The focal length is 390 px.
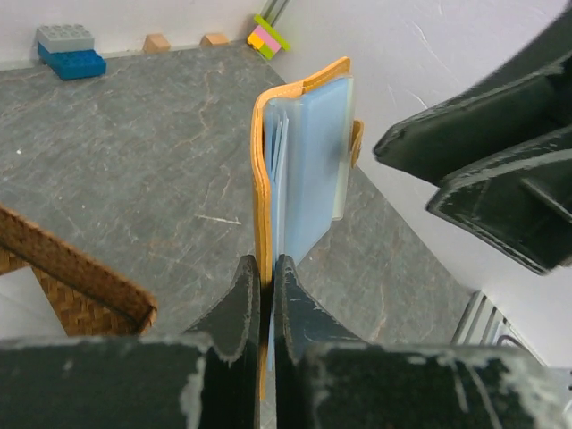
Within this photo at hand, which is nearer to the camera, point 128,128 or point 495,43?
point 128,128

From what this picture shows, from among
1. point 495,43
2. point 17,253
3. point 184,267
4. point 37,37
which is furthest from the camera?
point 495,43

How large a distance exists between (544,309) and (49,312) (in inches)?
32.25

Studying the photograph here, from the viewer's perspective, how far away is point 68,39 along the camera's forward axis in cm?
51.3

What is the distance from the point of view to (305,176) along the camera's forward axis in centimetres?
18.3

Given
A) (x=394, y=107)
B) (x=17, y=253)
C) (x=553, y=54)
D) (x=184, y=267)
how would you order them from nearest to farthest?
(x=553, y=54), (x=17, y=253), (x=184, y=267), (x=394, y=107)

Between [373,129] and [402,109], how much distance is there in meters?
0.07

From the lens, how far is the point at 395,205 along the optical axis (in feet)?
2.64

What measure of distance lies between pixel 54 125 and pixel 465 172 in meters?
0.51

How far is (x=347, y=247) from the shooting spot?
653mm

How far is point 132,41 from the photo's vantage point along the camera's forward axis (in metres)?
0.63

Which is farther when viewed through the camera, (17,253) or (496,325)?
(496,325)

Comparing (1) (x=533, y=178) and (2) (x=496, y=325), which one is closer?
(1) (x=533, y=178)

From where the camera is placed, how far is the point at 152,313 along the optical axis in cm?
34.4

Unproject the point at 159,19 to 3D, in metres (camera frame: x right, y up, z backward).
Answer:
(-0.212, 0.327, -0.638)

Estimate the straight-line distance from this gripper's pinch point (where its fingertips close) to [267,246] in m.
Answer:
0.03

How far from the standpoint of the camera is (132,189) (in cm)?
48.9

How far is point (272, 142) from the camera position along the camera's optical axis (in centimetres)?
14.5

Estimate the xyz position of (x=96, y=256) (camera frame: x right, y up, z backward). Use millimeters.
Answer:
(-210, -46, -421)

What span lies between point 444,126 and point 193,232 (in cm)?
40.5

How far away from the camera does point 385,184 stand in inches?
31.68

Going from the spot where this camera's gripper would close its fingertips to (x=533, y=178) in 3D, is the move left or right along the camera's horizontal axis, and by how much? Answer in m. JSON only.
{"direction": "right", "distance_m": 0.090}

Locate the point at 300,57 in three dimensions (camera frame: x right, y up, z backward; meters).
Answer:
(0.031, 0.336, -0.829)

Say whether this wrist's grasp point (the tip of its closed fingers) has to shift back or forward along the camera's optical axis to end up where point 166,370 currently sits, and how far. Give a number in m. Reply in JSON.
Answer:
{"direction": "back", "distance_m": 0.116}

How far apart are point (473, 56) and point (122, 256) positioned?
2.058 feet

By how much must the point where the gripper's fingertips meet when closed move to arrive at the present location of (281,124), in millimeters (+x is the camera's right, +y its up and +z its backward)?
(5, 55, -4)

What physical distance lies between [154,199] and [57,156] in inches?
4.85
